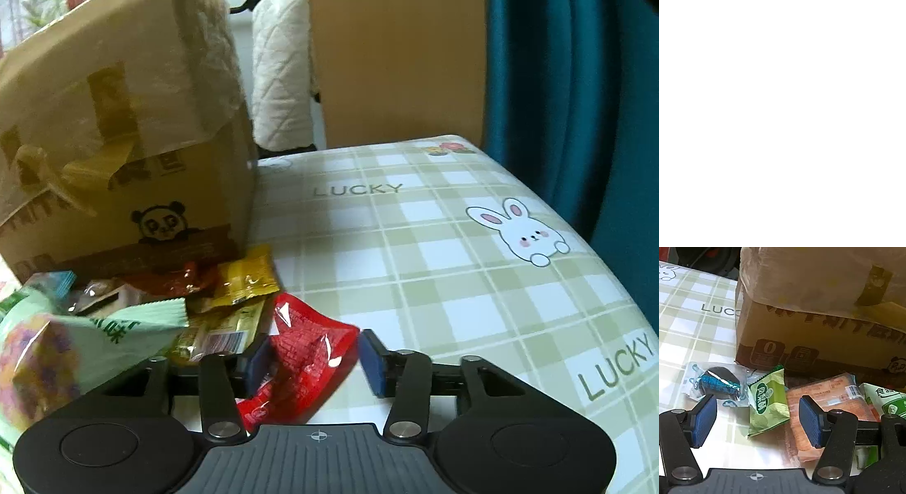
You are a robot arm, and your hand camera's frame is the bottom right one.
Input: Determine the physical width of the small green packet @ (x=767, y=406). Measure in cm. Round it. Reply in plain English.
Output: The breadth of the small green packet @ (x=767, y=406) is about 4 centimeters.
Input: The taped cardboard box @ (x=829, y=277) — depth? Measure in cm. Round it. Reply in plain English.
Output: Along the camera's viewing axis, the taped cardboard box @ (x=829, y=277) is 23 centimeters out.
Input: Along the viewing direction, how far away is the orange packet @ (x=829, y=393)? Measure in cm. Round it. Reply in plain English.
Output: The orange packet @ (x=829, y=393) appears at a camera distance of 24 centimeters.
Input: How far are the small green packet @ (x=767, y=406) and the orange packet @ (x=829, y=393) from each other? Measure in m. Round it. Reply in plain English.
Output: The actual distance between the small green packet @ (x=767, y=406) and the orange packet @ (x=829, y=393) is close to 0.06 meters.
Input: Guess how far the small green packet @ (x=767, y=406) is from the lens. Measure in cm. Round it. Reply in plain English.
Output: The small green packet @ (x=767, y=406) has a depth from the camera of 24 centimeters.
